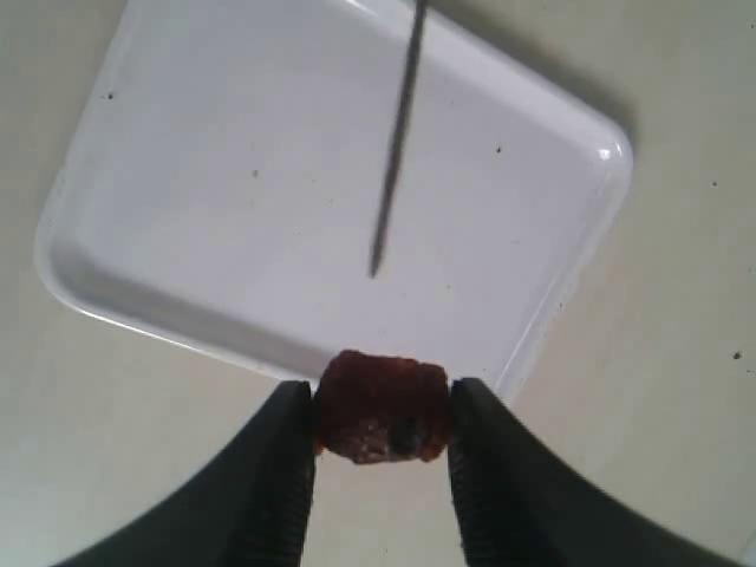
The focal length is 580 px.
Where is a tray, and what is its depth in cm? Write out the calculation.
Location: (208, 219)
Opposite edges: (86, 106), (579, 268)
Span in the image = sqrt((579 - 86)^2 + (268 - 106)^2) = 519 px
Actual span: about 26.5 cm
Distance from the camera = focal length * actual span / span in the image = 580 * 26.5 / 519 = 29.6 cm
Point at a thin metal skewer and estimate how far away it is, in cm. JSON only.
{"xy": [416, 40], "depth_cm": 28.2}
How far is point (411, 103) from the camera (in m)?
0.290
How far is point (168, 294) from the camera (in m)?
0.286
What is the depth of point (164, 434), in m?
0.304
